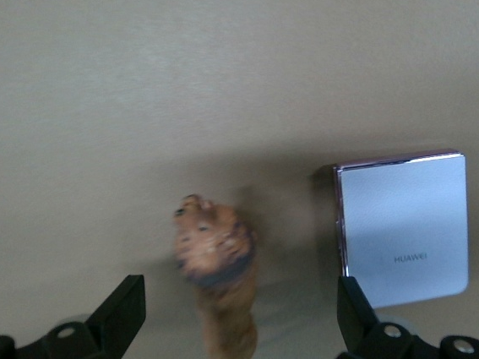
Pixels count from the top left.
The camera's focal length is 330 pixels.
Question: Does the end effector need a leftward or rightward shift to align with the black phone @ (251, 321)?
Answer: no black phone in this image

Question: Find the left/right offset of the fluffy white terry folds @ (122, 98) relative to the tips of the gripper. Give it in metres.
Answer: no fluffy white terry folds in view

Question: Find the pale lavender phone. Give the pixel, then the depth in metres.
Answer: (404, 228), 0.187 m

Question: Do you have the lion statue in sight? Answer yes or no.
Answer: yes

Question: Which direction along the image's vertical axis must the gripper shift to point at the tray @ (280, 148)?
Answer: not in frame

